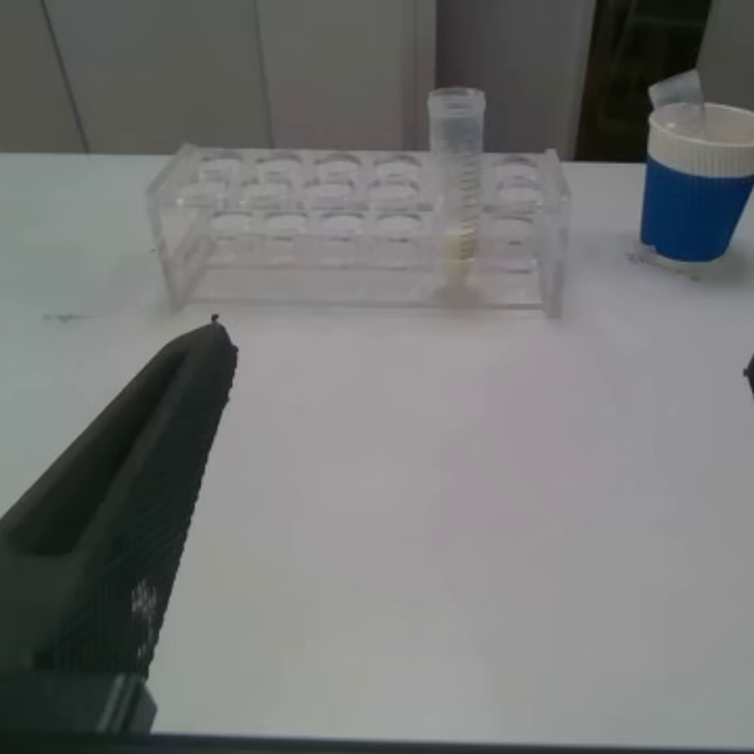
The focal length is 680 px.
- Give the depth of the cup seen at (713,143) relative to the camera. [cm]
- The cup seen at (713,143) has a depth from the camera of 39.5 centimeters.
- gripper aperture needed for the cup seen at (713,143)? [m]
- Measured across, the cup seen at (713,143) comes to 0.064 meters.
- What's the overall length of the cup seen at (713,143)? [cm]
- From one end to the other, the cup seen at (713,143) is roughly 10.1 centimeters.
